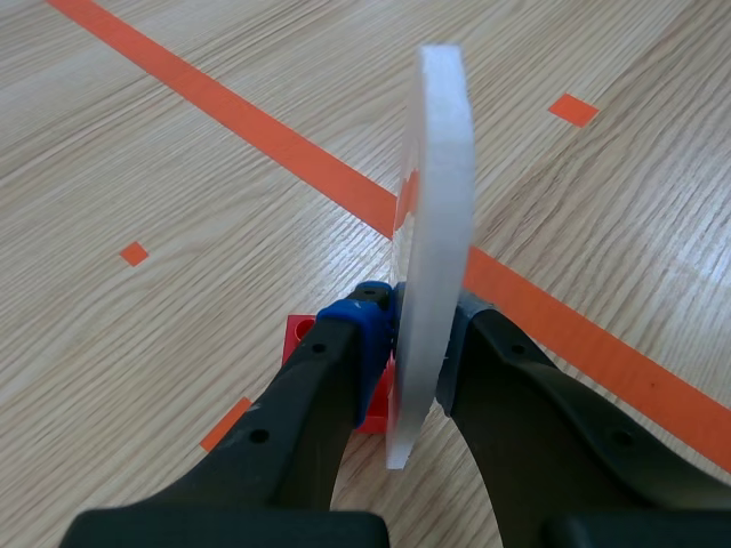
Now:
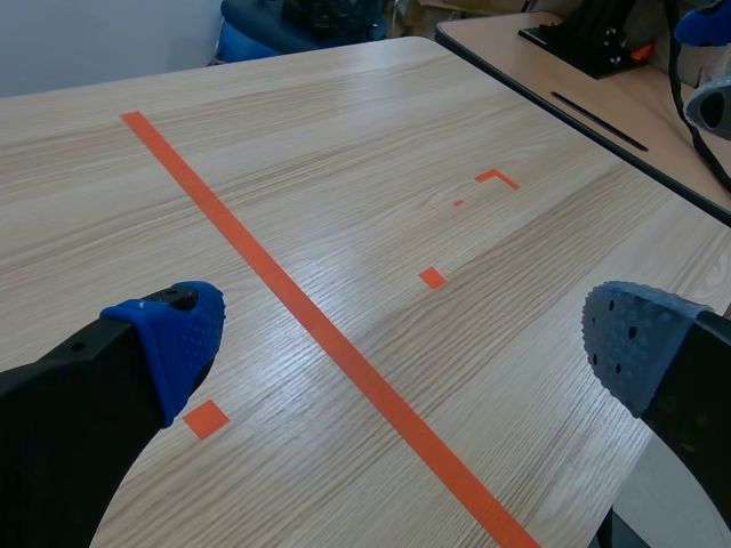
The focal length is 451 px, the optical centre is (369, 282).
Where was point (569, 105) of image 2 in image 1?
out of view
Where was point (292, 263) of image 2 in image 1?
[336, 135]
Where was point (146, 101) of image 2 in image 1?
out of view
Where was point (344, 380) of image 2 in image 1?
hidden
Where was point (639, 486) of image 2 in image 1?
out of view
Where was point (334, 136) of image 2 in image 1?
out of view
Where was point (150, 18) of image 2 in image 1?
out of view
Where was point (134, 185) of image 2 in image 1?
[66, 79]
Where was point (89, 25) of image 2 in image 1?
out of view
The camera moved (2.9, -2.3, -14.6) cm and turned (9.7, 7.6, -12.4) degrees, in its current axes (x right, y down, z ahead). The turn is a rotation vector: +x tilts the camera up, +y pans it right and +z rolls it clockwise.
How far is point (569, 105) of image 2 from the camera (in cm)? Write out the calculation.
In image 1: out of view, so can't triangulate
Depth by eye: about 72.3 cm
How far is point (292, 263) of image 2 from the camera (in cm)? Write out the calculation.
In image 1: (336, 135)
Lens distortion: small
Without the rotation = (336, 135) rotated by (-9.7, -7.6, 12.4) degrees = (302, 204)
Disparity in y = 204 - 263 = -59 px
Pixels from centre = 204 - 282 = -78 px
Depth = (focal length * move down - pixels from centre * move ahead) / disparity = (451 * (-2.3) - (-78) * (-14.6)) / (-59) = (-1037.3 - 1138.8) / (-59) = -2176.1 / (-59) = 36.9 cm
